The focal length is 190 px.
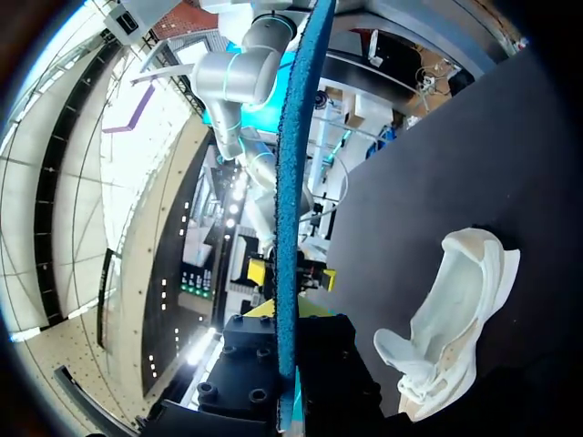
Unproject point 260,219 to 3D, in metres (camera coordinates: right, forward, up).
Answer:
(-0.073, 0.474, 0.008)

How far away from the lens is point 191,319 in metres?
5.434

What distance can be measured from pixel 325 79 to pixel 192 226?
5.604m

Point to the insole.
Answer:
[291,182]

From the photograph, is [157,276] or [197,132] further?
[197,132]

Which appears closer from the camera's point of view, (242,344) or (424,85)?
(242,344)

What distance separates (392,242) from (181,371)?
24.828 ft

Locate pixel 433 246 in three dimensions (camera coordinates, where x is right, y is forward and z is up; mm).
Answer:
(269, 287, -43)

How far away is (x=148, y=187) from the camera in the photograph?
4.338m

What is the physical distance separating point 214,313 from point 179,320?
1.409 metres

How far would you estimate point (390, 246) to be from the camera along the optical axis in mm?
446

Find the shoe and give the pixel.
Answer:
(446, 329)

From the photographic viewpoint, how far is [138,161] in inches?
143.84

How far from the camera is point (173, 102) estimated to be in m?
3.677

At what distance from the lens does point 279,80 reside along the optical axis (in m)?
1.168

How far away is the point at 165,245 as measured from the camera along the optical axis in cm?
495.2

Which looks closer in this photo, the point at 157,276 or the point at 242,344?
the point at 242,344

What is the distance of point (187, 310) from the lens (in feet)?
17.856

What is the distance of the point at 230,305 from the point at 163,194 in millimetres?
4122
